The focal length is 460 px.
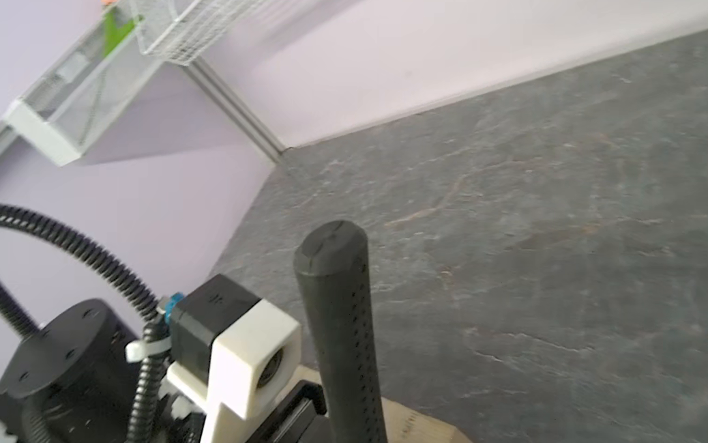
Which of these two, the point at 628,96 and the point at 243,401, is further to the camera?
the point at 628,96

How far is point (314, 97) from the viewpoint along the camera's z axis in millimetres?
830

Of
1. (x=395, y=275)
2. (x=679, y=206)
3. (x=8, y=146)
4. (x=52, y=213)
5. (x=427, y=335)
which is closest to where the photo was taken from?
(x=679, y=206)

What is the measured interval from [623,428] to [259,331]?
0.826ft

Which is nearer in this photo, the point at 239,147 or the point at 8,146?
the point at 8,146

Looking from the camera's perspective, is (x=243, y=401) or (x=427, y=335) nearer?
(x=243, y=401)

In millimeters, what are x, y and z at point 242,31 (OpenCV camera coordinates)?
(-196, -306, 784)

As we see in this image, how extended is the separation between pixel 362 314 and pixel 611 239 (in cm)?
32.3

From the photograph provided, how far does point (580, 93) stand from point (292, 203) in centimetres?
45.0

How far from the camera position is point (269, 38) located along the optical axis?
766mm

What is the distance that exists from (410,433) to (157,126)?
0.72m

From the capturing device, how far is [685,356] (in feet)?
0.97

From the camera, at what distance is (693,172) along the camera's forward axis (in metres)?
0.37

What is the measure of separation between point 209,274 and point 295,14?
1.536 feet

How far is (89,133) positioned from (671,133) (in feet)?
2.24

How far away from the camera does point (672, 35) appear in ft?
1.51

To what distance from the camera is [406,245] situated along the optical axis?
0.52 m

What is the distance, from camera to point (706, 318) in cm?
30.2

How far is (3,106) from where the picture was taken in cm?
66.7

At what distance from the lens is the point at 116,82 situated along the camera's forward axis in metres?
0.66

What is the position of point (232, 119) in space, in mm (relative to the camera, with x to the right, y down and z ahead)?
(-258, -199, 942)

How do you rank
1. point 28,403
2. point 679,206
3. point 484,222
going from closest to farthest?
point 28,403, point 679,206, point 484,222

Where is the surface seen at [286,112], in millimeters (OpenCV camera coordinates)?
(-136, -201, 900)
